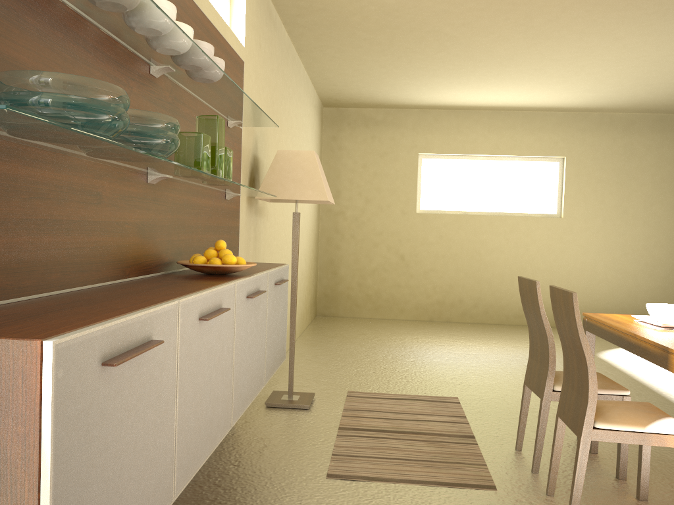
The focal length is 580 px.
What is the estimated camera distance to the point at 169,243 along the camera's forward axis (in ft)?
8.04

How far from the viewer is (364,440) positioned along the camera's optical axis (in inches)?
137

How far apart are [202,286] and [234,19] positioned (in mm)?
2389

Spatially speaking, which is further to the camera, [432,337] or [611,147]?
[611,147]

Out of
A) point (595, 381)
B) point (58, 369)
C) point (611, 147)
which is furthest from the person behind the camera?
point (611, 147)

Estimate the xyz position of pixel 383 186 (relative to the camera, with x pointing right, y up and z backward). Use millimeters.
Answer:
(660, 940, -8296)

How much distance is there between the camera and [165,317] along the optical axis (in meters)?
1.51

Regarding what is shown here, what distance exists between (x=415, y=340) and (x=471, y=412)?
2.67 metres

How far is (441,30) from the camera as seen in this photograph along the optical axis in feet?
16.5

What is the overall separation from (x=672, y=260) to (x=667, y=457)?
547cm

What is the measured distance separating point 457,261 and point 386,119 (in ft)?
7.36

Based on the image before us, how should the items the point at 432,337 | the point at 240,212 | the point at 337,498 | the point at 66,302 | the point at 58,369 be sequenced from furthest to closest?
the point at 432,337 > the point at 240,212 > the point at 337,498 > the point at 66,302 > the point at 58,369

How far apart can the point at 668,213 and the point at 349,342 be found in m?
4.88

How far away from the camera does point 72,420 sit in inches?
42.1

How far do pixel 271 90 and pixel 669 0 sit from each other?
301 cm

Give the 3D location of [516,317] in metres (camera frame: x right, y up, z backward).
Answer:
(2.52, -0.91, -8.20)

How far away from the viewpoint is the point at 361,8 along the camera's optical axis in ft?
15.1

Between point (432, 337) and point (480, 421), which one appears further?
point (432, 337)

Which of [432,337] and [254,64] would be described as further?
[432,337]

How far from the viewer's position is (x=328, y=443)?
3.40m

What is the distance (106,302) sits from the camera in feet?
4.86

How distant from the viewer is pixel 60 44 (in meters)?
1.59

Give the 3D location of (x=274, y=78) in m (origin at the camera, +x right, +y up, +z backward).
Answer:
(-0.51, 1.42, -4.74)
